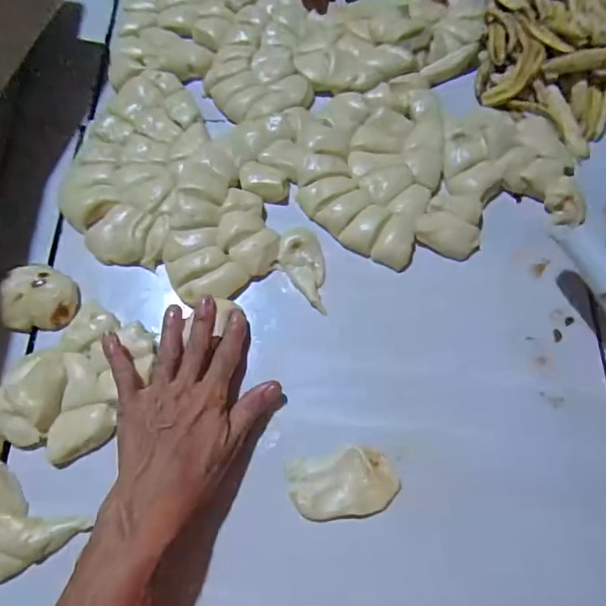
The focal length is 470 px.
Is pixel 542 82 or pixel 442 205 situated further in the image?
pixel 542 82

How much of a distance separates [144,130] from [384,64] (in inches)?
10.22

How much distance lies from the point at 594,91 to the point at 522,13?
0.429 feet

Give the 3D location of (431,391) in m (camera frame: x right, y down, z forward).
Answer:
(0.116, 0.080, 0.425)

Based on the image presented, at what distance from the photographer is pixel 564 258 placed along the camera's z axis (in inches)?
17.30

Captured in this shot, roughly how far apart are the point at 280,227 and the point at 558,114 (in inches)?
12.27

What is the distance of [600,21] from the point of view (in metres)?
0.462

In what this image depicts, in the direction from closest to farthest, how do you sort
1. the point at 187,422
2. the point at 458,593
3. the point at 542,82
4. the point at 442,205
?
the point at 187,422, the point at 458,593, the point at 442,205, the point at 542,82

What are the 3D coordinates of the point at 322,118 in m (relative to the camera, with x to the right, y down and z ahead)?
(0.020, -0.189, 0.480)

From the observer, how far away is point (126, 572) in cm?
28.1

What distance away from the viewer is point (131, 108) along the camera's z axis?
489mm

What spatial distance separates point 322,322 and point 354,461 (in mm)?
124

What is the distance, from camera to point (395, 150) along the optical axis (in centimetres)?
47.1

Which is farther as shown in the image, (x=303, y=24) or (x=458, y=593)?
(x=303, y=24)

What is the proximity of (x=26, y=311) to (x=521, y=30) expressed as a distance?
57.9cm

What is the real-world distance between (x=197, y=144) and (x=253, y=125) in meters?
0.061

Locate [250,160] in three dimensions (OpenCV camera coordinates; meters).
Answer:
(-0.052, -0.140, 0.462)

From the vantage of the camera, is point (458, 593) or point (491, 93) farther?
point (491, 93)

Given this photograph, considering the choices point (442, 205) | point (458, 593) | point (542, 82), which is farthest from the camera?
point (542, 82)

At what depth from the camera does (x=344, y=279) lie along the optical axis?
1.420 feet

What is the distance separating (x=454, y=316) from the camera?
43.0 centimetres

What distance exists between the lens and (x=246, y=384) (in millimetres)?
406

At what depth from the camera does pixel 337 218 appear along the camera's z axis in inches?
17.52
